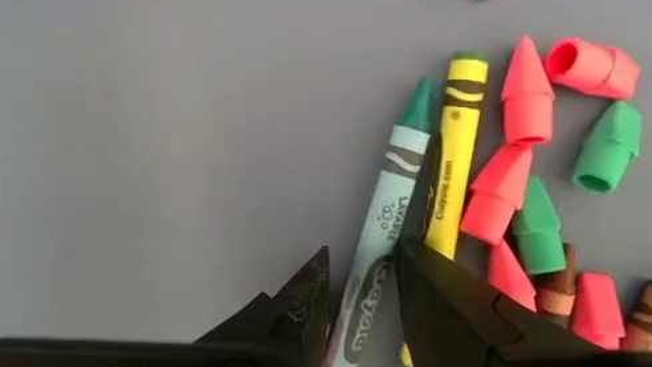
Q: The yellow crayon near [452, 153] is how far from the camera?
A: 4.1 inches
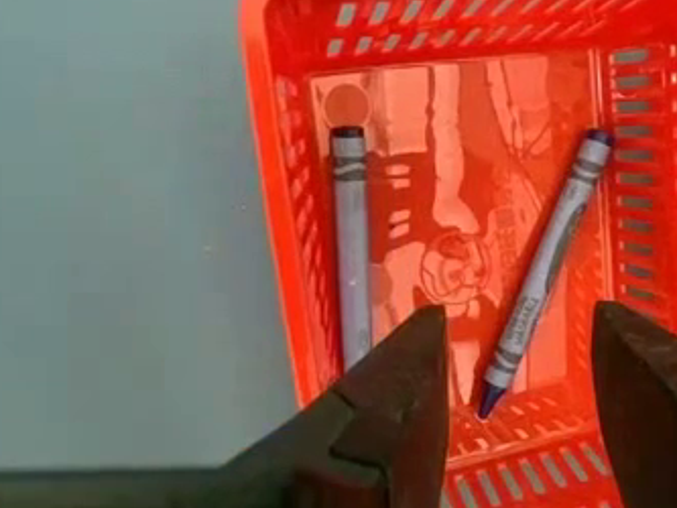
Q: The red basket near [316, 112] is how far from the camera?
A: 7.1 inches
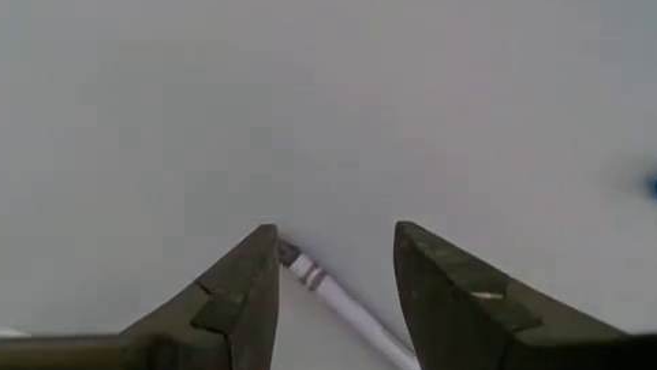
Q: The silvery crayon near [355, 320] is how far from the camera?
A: 6.3 inches
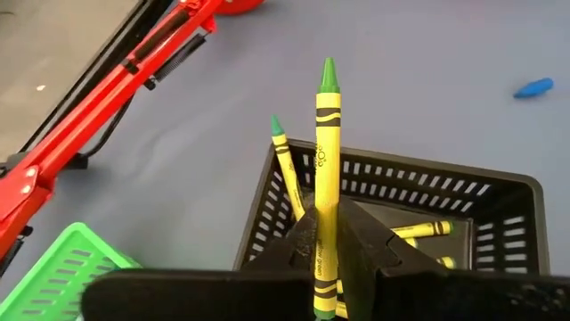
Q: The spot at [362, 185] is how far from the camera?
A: 8.0 inches
